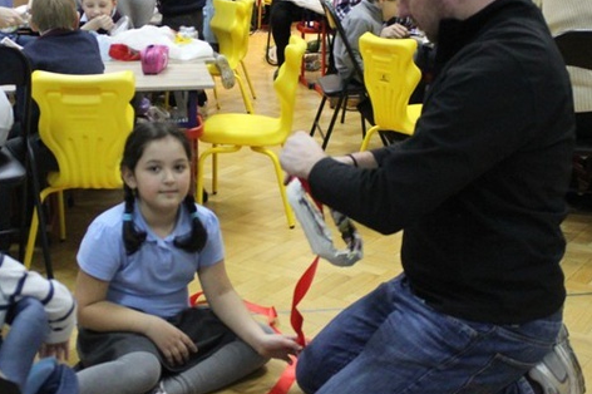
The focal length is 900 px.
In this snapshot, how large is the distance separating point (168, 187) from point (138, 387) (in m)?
0.51

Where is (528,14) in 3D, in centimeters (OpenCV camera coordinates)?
(50, -39, 196)

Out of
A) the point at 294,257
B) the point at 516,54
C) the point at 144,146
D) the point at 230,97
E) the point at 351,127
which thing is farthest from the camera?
the point at 230,97

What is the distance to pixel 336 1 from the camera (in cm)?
524

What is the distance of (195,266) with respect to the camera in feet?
8.07

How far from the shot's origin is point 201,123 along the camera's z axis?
3791mm

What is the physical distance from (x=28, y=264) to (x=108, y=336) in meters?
0.97

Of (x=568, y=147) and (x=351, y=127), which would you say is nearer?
(x=568, y=147)

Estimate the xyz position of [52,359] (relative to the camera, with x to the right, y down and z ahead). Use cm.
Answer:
(-44, 29, 160)

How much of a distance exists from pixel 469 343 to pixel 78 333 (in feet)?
3.47

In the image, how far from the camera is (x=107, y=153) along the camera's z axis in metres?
3.06

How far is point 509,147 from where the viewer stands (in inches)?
73.5

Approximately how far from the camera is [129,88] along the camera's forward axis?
2.95 meters

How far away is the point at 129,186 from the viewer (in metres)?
2.41

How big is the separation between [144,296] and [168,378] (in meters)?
0.23

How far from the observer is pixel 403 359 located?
6.76 feet

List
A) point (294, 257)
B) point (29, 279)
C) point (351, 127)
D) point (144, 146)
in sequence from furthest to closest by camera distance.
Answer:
point (351, 127)
point (294, 257)
point (144, 146)
point (29, 279)

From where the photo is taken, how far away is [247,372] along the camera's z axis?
2.50m

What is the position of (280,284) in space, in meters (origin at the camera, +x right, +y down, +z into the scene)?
(-0.06, 0.31, 3.20)

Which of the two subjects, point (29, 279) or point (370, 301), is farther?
point (370, 301)

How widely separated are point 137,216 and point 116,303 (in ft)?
0.81

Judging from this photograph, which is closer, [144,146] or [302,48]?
[144,146]

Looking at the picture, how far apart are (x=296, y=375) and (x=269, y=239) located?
3.97 ft
